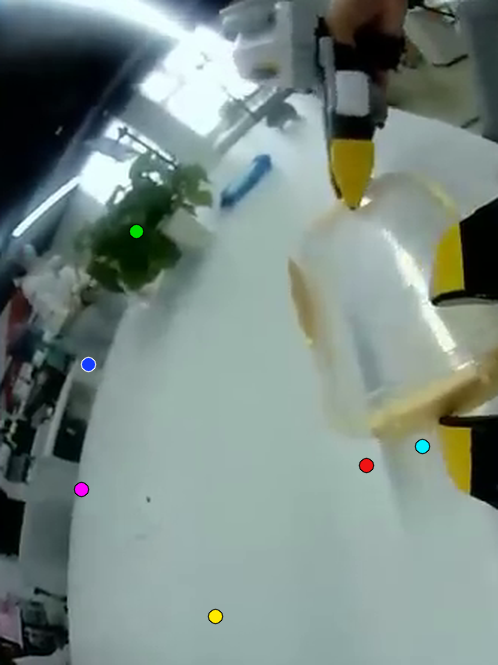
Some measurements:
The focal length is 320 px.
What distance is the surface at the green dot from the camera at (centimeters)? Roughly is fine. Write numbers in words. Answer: Sixty-five centimetres.
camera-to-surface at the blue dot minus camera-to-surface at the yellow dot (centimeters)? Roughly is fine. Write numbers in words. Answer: Two hundred fifty-three centimetres.
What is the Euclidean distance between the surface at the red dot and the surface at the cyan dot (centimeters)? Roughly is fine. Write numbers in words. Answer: Four centimetres.
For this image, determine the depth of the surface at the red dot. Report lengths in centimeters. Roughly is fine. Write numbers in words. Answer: Twenty centimetres.
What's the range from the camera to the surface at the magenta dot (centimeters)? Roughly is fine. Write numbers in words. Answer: Seventy-eight centimetres.
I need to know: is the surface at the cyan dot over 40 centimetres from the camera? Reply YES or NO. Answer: NO.
